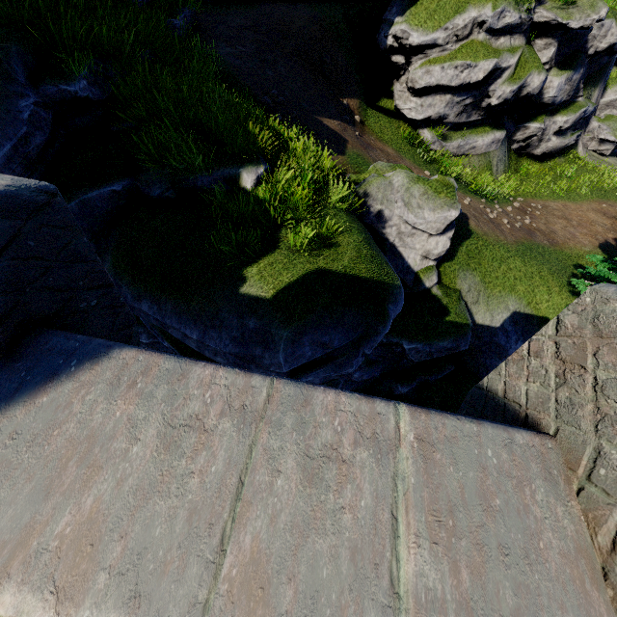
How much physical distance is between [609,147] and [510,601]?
3067cm

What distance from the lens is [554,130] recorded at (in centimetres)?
1773

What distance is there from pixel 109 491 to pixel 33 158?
752cm

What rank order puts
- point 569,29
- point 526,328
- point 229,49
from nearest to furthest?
point 229,49
point 526,328
point 569,29

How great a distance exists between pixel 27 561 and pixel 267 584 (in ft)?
2.60

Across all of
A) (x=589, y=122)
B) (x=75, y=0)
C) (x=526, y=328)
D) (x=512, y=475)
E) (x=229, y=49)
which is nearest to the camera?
(x=512, y=475)

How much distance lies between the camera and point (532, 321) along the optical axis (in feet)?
39.7

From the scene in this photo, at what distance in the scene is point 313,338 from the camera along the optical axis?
5.60 metres

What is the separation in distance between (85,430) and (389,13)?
18314 mm

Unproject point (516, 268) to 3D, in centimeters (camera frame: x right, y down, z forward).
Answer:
(823, -158, 1222)

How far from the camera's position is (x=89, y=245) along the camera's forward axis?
182cm

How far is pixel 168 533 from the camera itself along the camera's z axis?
3.57 feet

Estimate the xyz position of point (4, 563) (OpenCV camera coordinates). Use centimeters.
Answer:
(-99, 83, 100)

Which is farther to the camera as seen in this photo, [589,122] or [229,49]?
[589,122]

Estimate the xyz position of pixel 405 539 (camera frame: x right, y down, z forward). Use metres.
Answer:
(0.35, 0.84, 1.13)

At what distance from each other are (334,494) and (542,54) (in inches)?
847

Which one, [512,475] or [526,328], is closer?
[512,475]

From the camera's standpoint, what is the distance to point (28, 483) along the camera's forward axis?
3.76ft

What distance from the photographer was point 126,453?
124cm

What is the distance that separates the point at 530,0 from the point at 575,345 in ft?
62.0

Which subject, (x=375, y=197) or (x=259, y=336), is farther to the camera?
(x=375, y=197)

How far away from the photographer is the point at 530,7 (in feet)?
40.3

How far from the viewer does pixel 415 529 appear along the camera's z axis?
3.76 feet
